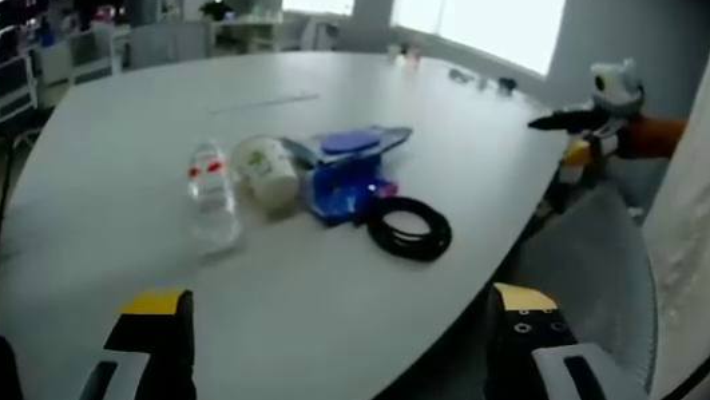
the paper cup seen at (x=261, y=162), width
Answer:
59 mm
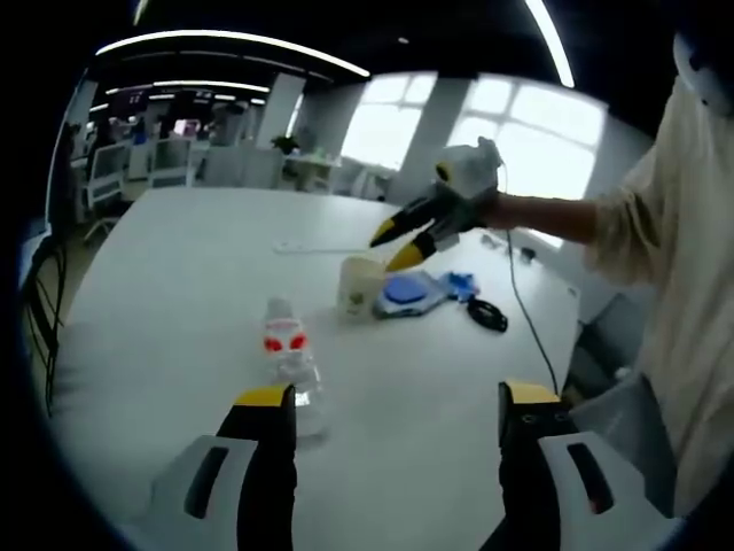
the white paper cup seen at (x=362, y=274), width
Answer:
62 mm
